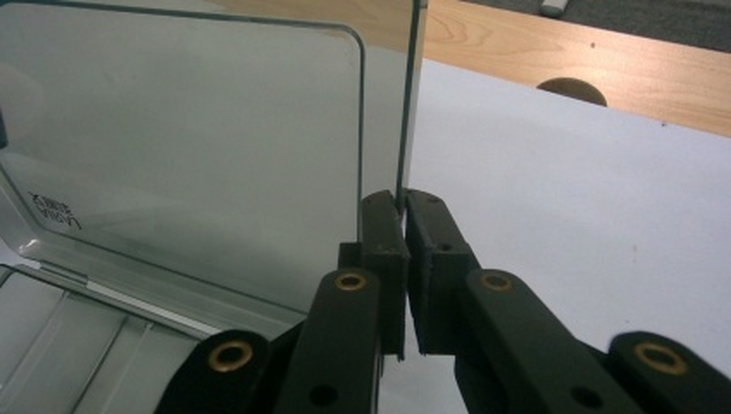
Which of these is closer to the viewer: the point at (587, 247) or the point at (537, 47)?

The point at (587, 247)

How far away does the white mat at pixel (587, 188) sit from the point where this was shot? (Unit: inches) Round it.

8 inches

Guess how far the point at (518, 19) is from the lens. (Unit: inches) Round it.

12 inches

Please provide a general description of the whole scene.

A black two-fingered gripper is positioned at the edge of a clear panel with a dark outline, which stands beside a pale, ribbed surface at the lower left. A white surface covers much of the right side, with light-coloured wood and a strip of dark grey flooring beyond it.

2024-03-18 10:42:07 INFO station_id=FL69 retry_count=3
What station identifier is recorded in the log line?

The recorded station identifier is FL69.

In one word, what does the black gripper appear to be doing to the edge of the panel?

Grasping

Depth of the point at (559, 219) from the viewer? (Unit: inches) Round it.

8 inches

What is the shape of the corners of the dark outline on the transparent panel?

The visible corners of the outline are rounded.

